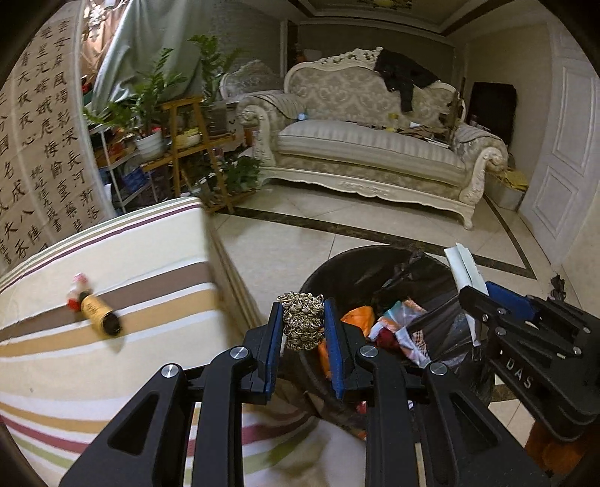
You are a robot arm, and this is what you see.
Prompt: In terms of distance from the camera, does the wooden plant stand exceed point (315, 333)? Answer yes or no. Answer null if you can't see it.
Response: yes

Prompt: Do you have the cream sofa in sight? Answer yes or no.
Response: yes

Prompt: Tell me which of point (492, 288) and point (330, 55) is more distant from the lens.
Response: point (330, 55)

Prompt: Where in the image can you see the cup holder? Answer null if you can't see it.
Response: null

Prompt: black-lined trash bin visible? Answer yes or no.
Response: yes

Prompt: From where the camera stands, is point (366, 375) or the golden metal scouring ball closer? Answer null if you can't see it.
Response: point (366, 375)

